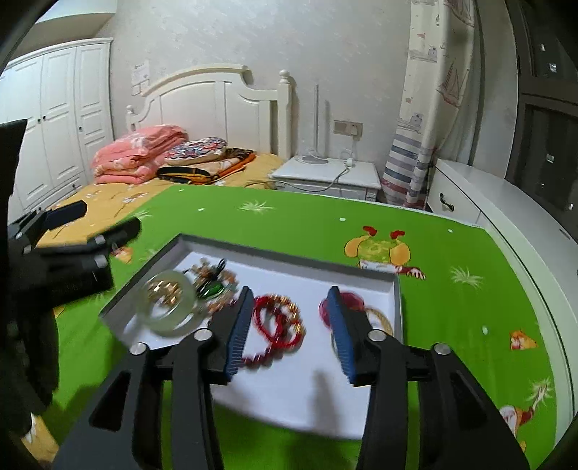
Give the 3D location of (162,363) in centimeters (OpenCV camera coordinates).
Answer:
(-4.9, 4.8, 6.5)

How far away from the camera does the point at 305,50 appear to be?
965 mm

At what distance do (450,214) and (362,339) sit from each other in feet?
2.291

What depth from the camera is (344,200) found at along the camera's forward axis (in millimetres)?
445

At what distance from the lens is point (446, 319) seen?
0.201 m

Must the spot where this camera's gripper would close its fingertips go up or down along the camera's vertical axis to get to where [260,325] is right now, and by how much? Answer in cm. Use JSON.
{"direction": "down", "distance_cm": 4.4}

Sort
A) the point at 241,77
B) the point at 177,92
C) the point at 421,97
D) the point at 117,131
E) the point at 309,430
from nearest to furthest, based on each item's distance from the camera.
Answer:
the point at 309,430
the point at 421,97
the point at 241,77
the point at 177,92
the point at 117,131

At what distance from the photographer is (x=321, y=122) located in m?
1.212

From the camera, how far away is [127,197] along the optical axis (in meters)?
0.943

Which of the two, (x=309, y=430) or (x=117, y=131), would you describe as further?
(x=117, y=131)

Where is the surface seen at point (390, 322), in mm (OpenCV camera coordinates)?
(100, 84, 197)

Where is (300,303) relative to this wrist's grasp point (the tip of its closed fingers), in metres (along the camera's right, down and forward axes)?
(0.009, 0.032, 0.104)

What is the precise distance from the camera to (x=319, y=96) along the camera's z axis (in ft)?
3.675

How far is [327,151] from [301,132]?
19.8 centimetres

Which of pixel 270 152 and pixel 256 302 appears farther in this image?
pixel 270 152

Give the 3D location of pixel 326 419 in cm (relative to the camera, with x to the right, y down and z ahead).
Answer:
(2.8, 14.2, 13.2)

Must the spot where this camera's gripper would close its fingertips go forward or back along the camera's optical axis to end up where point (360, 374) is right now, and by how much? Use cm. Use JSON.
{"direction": "back", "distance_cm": 6.5}

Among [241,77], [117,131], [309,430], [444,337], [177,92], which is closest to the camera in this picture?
[309,430]

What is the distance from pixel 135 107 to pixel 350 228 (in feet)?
7.273

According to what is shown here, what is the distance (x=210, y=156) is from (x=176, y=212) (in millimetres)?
780

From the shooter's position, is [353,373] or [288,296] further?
[288,296]

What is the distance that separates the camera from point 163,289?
20.9cm

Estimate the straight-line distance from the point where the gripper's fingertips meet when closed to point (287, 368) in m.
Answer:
0.088

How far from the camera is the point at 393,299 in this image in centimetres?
21.4

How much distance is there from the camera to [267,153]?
1343 millimetres

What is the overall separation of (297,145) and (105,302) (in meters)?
1.343

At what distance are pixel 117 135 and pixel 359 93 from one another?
2308 mm
